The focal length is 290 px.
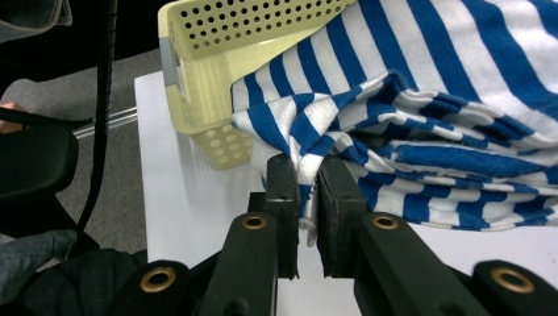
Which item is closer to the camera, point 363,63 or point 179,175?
point 363,63

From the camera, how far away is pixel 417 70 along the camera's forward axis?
11.8cm

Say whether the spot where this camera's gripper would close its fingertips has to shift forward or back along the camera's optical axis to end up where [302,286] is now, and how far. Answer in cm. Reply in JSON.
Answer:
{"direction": "forward", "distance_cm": 12.6}

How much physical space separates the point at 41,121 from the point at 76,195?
358 mm

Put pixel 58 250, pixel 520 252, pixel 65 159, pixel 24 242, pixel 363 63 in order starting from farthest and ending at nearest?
pixel 58 250 > pixel 24 242 > pixel 65 159 > pixel 520 252 > pixel 363 63

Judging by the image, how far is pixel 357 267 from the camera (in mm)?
75

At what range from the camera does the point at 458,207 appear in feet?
0.386

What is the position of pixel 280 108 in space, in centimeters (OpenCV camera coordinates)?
(0.1, -1.9, 10.9)

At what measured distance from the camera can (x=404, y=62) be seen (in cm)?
12.4

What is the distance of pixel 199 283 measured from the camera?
0.062 meters

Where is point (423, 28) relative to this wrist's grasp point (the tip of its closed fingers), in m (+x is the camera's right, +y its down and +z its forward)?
(0.050, -0.059, 0.002)

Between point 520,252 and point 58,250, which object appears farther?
point 58,250

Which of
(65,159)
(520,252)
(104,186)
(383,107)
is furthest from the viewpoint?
(104,186)

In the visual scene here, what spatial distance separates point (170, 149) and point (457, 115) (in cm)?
30.0

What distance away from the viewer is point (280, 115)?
0.107 meters

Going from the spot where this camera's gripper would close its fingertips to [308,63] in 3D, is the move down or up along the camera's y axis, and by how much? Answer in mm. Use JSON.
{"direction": "up", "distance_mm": 56}

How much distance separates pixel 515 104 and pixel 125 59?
1787mm

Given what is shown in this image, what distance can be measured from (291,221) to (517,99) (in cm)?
9.6

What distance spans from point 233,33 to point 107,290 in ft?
1.192

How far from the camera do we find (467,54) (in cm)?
11.0

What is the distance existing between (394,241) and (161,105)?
0.368 meters

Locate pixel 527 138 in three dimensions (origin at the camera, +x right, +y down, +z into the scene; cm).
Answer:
(8.5, -0.6, 9.7)

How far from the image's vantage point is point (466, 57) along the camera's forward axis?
11.0 cm

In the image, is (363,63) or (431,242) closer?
(363,63)

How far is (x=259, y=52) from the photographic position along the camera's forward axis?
407 mm

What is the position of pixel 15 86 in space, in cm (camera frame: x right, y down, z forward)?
(-139.3, -37.8, 150.4)

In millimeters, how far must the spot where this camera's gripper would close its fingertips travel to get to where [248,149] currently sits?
180
